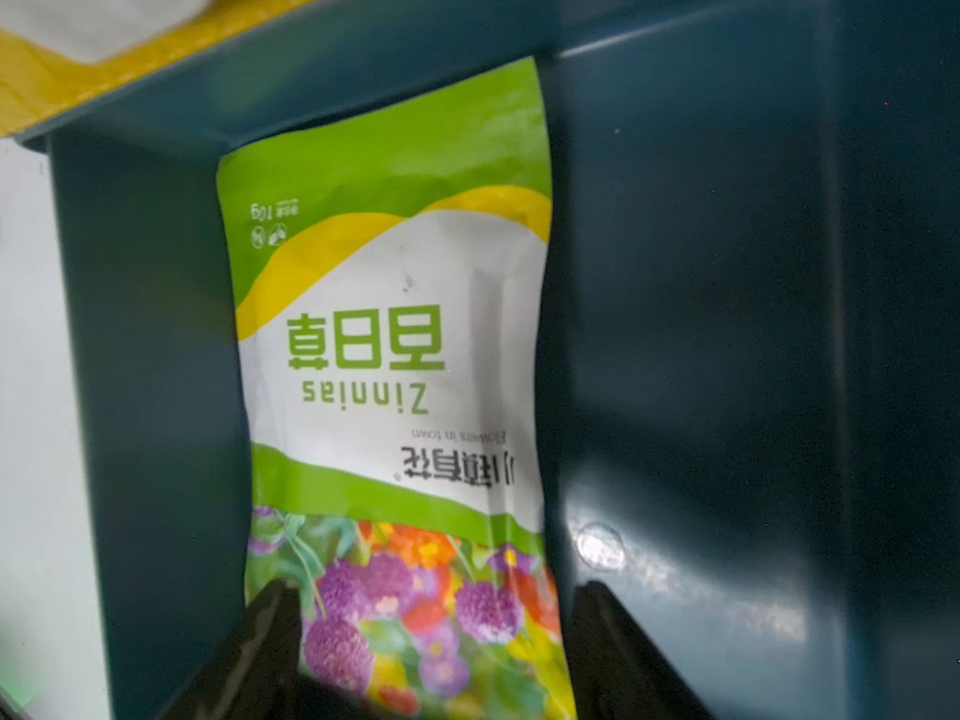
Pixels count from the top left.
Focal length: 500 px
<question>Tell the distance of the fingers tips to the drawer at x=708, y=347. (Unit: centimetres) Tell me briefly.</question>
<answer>Approximately 8.4 cm.</answer>
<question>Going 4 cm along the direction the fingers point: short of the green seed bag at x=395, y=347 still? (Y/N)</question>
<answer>Y</answer>
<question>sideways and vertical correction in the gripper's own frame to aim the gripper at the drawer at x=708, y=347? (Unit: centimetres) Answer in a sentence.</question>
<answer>Shift 6.6 cm to the right and 3.2 cm up.</answer>
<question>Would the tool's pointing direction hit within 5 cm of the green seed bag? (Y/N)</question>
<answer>Y</answer>
